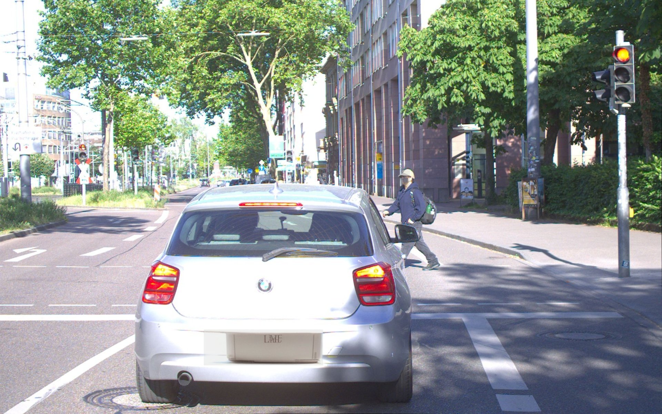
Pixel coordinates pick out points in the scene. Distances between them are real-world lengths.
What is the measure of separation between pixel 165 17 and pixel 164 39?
1.48 meters

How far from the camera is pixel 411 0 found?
67.2m

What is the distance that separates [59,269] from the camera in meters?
18.7

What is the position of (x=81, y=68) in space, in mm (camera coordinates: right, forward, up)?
(-12916, 61592, 6941)

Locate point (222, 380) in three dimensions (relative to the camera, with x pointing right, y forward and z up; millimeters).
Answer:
(-628, 6961, -1037)

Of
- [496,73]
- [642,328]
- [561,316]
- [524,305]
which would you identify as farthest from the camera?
[496,73]

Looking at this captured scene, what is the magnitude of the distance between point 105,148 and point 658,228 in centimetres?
3743

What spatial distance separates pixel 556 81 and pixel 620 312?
101 feet

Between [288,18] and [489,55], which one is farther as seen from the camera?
[288,18]

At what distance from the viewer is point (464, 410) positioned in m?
7.54

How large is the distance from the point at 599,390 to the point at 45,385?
152 inches

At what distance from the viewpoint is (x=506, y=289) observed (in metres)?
15.8

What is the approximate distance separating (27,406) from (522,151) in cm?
5384

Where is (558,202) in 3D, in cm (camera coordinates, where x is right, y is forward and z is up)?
(724, 3727, 1)

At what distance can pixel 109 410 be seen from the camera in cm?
734

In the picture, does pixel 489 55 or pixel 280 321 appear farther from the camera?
pixel 489 55

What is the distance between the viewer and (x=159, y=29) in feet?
201

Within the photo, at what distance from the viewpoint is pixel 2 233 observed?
28398mm

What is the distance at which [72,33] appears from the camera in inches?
2354

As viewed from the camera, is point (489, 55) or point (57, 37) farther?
point (57, 37)

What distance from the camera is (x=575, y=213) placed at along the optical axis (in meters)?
33.8

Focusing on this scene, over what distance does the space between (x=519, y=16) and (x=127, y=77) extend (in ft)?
103

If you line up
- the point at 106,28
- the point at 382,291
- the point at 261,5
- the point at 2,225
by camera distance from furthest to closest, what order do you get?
the point at 261,5 → the point at 106,28 → the point at 2,225 → the point at 382,291
